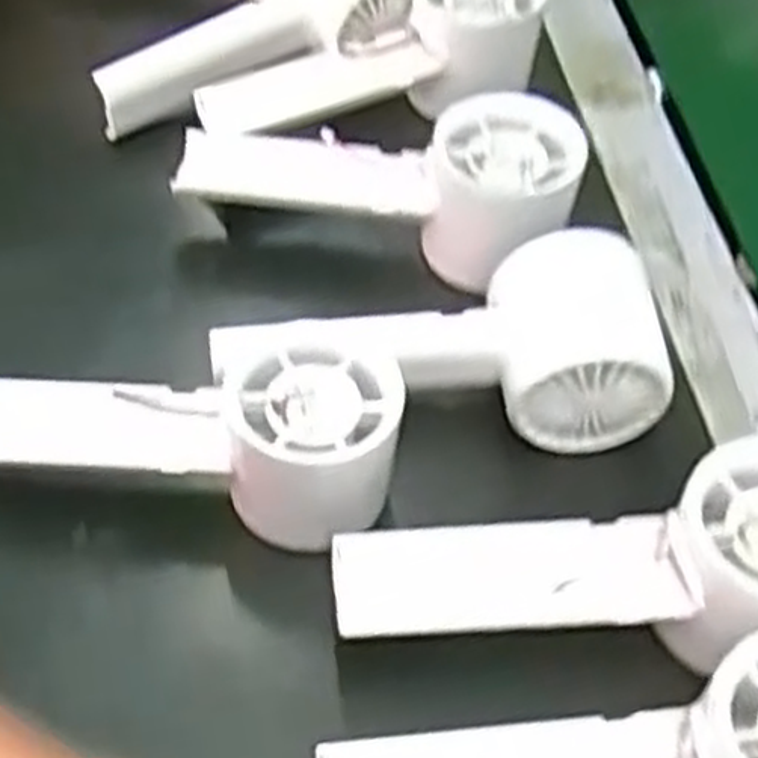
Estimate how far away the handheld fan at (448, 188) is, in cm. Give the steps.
Edge pixels: (188, 131), (522, 246)
True size ≈ 14.4 cm
Size in the image = √((522 - 188)² + (246 - 131)²) = 353 px
Focal length ≈ 1130 px
Depth = focal length · true size / size in the image = 1130 · 14.4 / 353 = 46.1 cm
